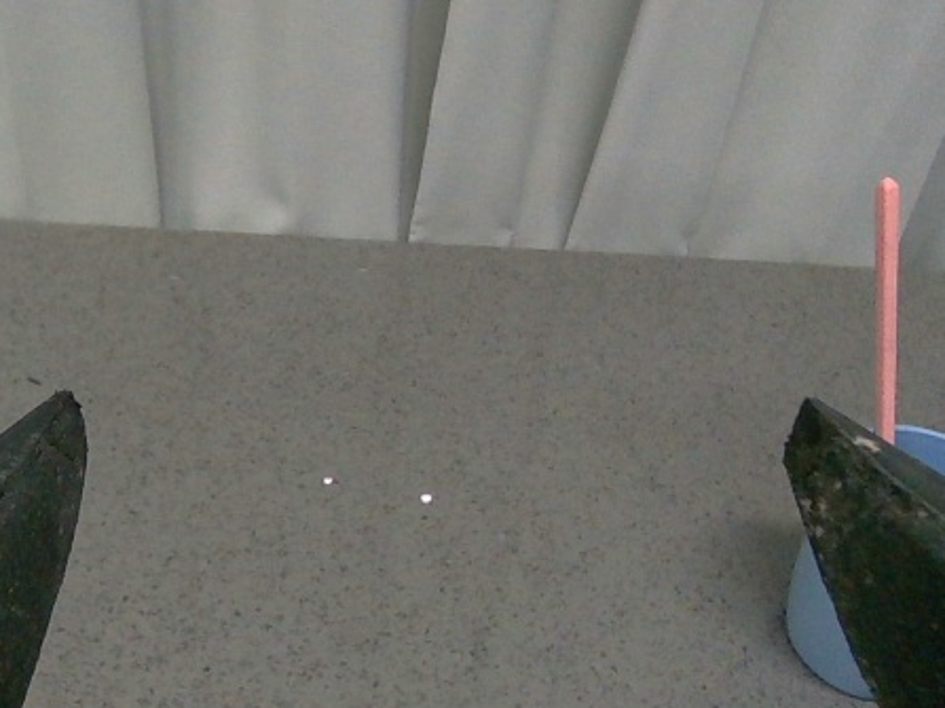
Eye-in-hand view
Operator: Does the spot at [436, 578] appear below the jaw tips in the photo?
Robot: yes
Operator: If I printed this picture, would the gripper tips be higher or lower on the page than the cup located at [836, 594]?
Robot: higher
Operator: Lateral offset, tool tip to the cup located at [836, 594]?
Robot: 42 millimetres right
